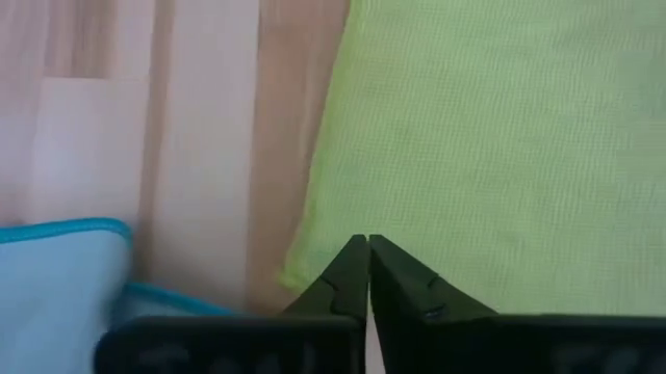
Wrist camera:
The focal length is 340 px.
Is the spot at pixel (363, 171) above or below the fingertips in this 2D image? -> Above.
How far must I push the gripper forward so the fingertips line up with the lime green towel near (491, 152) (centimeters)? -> Roughly 4.0 centimeters.
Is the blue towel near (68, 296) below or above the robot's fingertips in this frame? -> Below.
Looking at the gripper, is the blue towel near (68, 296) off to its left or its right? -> Left.
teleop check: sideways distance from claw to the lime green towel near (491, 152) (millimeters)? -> Right by 54 millimeters.
